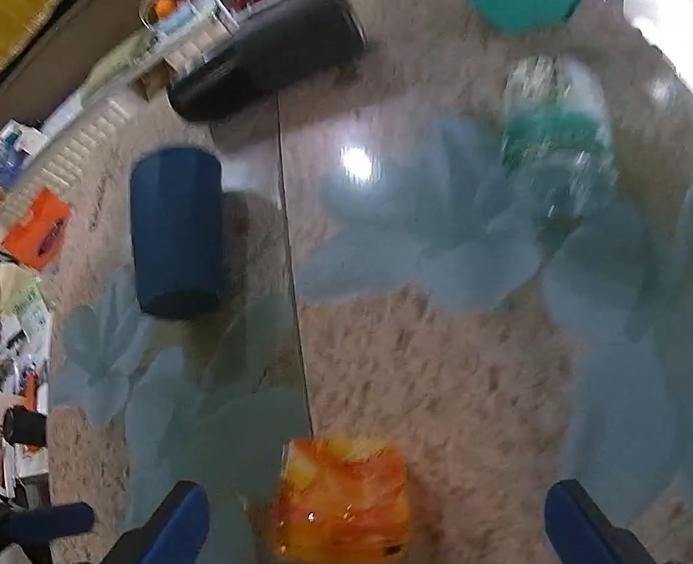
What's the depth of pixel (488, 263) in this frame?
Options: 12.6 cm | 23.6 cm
23.6 cm
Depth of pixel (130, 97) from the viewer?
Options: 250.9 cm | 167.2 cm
167.2 cm
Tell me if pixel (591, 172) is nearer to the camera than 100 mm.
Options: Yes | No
No
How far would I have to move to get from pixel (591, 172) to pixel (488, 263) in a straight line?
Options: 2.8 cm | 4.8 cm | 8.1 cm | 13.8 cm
8.1 cm
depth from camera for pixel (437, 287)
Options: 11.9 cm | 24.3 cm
24.3 cm
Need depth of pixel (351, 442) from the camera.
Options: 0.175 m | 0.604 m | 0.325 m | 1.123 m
0.175 m
